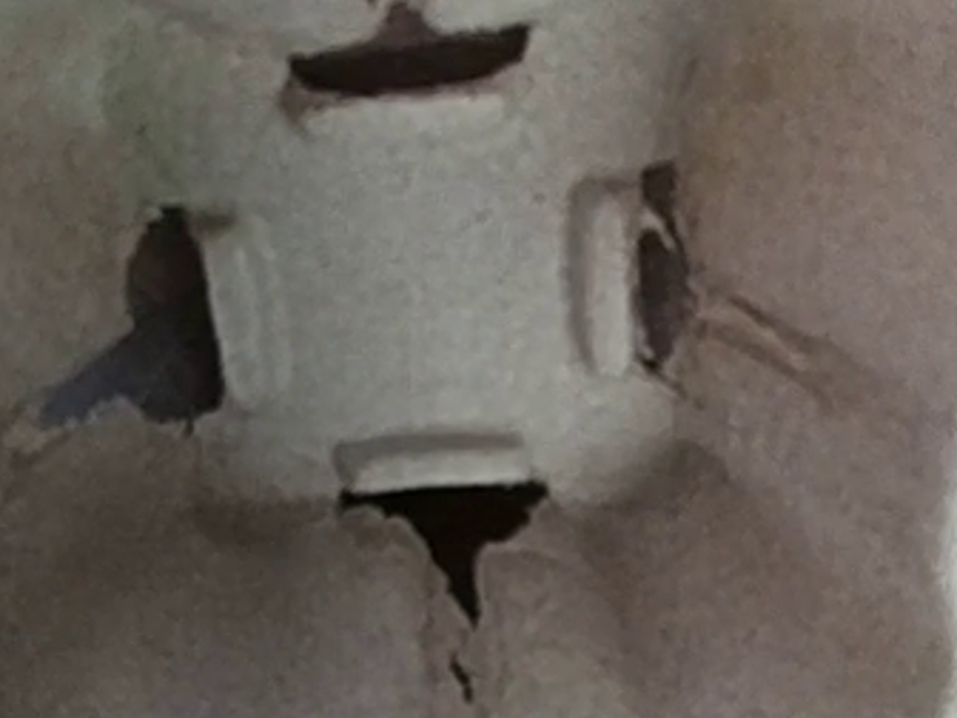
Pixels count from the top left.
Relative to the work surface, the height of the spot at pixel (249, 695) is 20 millimetres.
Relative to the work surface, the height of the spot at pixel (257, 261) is 0 millimetres.
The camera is 88 millimetres above the work surface.
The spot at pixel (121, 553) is 15 millimetres above the work surface.
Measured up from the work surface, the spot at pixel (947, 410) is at 37 millimetres.
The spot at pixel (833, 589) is 27 millimetres above the work surface.
